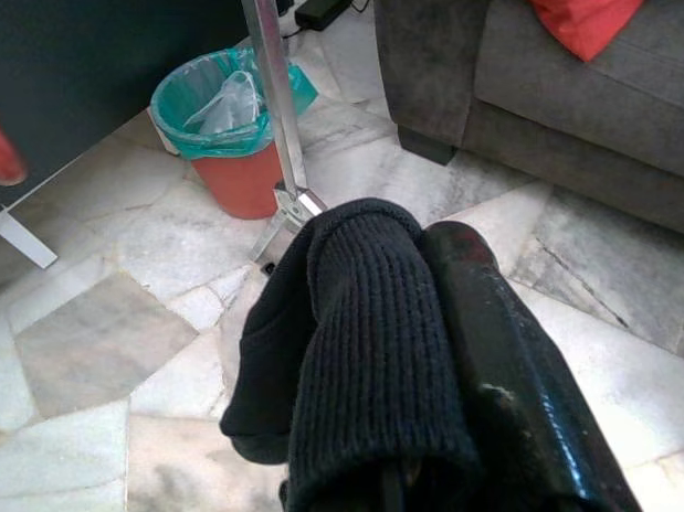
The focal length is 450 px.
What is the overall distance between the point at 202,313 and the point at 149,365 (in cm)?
12.9

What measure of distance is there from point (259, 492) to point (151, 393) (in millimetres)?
257

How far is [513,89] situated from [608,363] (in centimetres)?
48.5

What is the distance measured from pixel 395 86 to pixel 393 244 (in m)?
0.883

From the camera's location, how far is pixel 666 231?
2.854 feet

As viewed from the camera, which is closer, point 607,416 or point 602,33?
point 602,33

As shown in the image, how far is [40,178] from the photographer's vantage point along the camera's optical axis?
0.762m

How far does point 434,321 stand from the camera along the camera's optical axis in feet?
0.204

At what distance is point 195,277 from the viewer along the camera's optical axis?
0.892 m

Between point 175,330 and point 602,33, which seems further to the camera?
point 175,330

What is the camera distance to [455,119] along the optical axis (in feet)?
2.808

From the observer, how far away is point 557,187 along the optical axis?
94.8cm

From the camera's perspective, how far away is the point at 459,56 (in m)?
0.748

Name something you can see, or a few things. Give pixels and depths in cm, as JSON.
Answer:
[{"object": "teal bag", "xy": [235, 136], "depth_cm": 73.2}]

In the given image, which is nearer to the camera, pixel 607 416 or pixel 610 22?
pixel 610 22

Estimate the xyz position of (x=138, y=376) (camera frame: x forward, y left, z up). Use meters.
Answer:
(0.793, 0.364, -0.216)

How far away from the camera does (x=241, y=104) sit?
2.662 feet

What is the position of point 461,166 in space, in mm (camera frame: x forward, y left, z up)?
(996, -269, 203)
